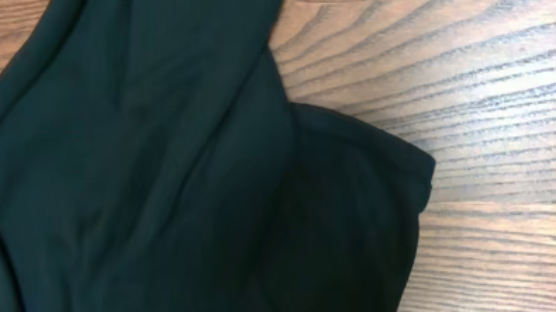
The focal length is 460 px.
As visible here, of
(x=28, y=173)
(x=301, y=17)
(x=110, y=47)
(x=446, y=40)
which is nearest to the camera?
(x=446, y=40)

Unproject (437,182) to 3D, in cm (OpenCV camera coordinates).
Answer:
(9.4, 1.5, 26.5)

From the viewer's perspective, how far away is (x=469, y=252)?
0.859 feet

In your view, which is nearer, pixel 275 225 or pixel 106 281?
pixel 275 225

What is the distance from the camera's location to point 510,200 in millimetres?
254

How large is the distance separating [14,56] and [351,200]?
0.783 feet

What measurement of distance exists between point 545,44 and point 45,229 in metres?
0.344

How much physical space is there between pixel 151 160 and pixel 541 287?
0.244 m

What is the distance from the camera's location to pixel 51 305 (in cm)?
33.6

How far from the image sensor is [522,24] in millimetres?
248

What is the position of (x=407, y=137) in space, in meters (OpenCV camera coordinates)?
(0.077, -0.011, 0.268)

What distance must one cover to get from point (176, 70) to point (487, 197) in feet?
0.665

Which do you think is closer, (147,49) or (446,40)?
(446,40)

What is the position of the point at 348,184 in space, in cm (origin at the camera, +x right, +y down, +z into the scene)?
(4.2, 1.7, 27.1)

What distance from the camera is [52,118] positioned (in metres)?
0.323

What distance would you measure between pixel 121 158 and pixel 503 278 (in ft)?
0.799

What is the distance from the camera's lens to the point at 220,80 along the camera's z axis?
0.888 feet

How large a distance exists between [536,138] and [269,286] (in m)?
0.183

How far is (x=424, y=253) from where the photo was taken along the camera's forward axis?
0.269 m

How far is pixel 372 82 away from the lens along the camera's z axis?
0.272m

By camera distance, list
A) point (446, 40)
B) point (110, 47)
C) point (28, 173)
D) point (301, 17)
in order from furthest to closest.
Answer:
point (28, 173) > point (110, 47) > point (301, 17) > point (446, 40)

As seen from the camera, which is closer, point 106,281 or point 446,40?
point 446,40

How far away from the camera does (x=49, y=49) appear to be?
0.315 metres
